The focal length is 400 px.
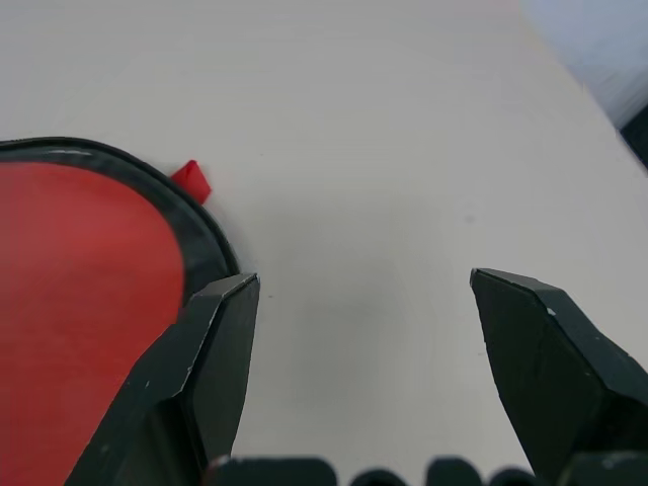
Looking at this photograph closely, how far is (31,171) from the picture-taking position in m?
0.210

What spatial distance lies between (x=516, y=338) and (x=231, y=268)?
152mm

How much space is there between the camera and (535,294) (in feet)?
0.246

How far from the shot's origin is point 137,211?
0.214 metres

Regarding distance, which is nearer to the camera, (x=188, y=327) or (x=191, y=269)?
(x=188, y=327)

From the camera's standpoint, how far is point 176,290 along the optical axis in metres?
0.197

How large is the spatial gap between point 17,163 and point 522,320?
0.808 ft

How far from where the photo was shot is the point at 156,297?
0.194 metres

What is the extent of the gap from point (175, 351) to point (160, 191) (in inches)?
6.89

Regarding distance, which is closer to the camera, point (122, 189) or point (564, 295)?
point (564, 295)

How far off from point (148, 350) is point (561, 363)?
6.8cm

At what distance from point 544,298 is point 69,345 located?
186 mm

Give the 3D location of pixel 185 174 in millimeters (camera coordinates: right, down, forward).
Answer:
(-76, -39, 229)

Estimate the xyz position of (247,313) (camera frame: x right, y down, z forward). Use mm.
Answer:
(-16, 16, 89)

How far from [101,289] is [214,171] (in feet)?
0.319

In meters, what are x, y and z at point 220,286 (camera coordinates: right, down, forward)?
(-0.021, 0.009, 0.086)

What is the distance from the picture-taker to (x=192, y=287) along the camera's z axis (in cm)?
19.9

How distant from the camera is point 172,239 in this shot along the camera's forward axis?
0.689 ft

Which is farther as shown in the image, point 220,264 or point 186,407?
point 220,264

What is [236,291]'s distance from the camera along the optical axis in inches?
3.31

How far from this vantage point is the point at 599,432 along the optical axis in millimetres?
60
